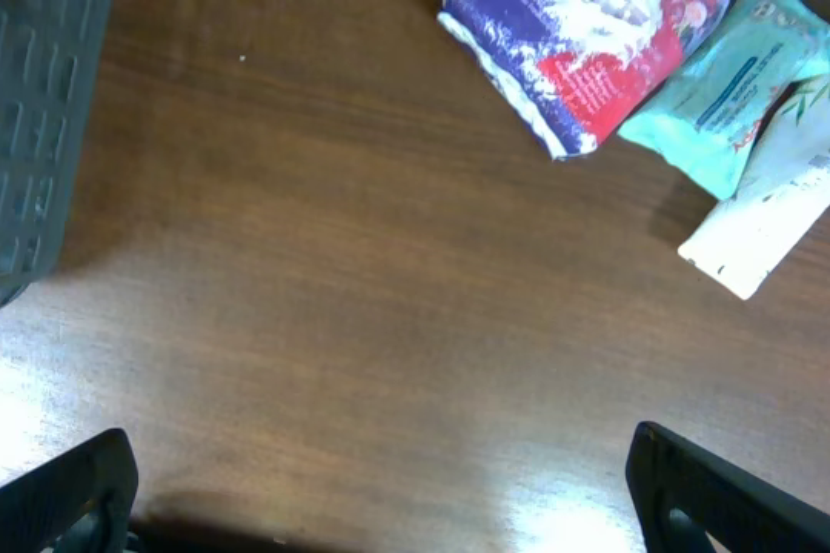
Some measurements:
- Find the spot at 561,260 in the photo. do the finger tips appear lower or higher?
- Lower.
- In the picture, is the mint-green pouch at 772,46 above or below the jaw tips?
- Above.
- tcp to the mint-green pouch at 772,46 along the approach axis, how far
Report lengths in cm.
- Around 26.7cm.
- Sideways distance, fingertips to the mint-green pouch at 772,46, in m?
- Right by 0.239m.
